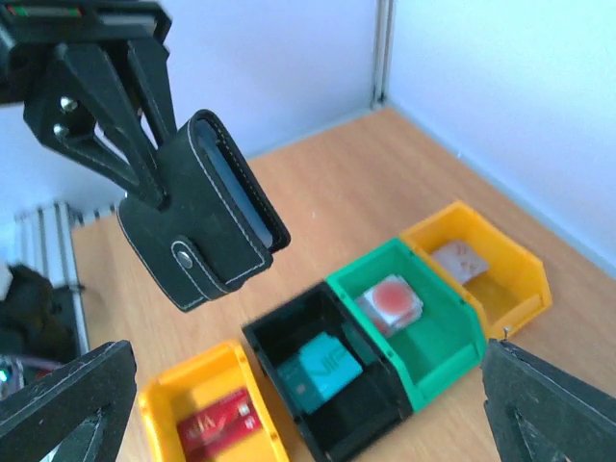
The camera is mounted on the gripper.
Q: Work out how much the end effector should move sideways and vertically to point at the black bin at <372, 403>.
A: Move the gripper 7.8cm right and 31.5cm down.
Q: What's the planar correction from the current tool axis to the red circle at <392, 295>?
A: To line the gripper up with the red circle at <392, 295> in its own frame, it should move 11.3cm right and 23.2cm down.
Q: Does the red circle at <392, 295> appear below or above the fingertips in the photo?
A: The red circle at <392, 295> appears above the fingertips in the photo.
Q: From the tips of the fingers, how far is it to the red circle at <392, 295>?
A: The fingertips are 43.3cm from the red circle at <392, 295>.
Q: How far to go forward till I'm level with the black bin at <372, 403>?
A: Approx. 24.5cm.
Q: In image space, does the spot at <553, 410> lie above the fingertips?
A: No.
